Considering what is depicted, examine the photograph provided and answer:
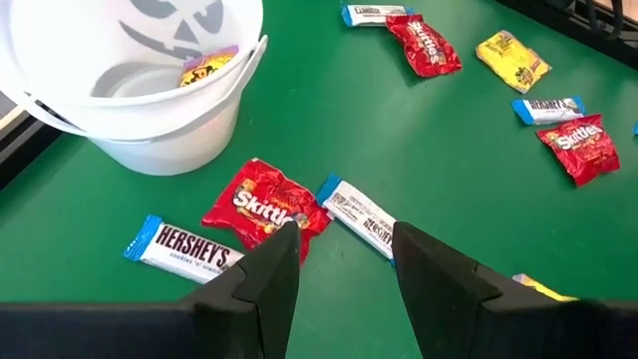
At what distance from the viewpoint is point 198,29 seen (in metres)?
0.259

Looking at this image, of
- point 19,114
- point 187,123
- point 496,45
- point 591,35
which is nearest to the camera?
point 187,123

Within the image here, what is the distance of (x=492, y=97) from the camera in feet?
1.180

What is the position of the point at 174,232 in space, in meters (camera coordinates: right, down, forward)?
(-0.105, 0.036, 0.231)

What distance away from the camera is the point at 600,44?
427 mm

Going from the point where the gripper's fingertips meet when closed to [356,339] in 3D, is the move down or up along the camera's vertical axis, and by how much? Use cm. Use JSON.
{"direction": "down", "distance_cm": 9.5}

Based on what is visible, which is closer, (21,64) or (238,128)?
(21,64)

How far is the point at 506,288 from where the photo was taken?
6.3 cm

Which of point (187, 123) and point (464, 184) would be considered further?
point (464, 184)

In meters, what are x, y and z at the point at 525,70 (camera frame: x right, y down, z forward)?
(0.244, -0.133, 0.381)

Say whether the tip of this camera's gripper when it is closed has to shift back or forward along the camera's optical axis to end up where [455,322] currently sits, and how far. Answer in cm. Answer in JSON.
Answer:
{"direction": "back", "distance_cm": 4.2}

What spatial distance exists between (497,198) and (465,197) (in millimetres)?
35

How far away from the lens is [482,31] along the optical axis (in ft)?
1.327

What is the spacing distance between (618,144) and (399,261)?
1.386 ft

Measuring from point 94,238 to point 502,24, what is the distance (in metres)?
0.506

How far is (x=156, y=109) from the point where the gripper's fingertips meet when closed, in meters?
0.118

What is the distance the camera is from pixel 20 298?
0.672 ft

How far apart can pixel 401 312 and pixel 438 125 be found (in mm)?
188

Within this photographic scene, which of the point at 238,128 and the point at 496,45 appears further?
the point at 496,45

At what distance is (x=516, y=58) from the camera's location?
0.386m

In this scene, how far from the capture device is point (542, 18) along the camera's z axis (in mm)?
432

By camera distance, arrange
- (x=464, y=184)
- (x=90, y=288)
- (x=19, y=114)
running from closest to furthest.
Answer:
1. (x=90, y=288)
2. (x=19, y=114)
3. (x=464, y=184)

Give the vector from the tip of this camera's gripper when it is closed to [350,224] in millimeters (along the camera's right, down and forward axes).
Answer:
(13, 15, 150)

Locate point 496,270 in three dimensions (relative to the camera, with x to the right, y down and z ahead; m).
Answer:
(0.151, 0.076, 0.276)

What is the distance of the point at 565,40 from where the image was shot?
16.93 inches

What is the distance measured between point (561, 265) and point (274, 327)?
32.0 centimetres

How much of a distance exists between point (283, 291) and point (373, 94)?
28.4 centimetres
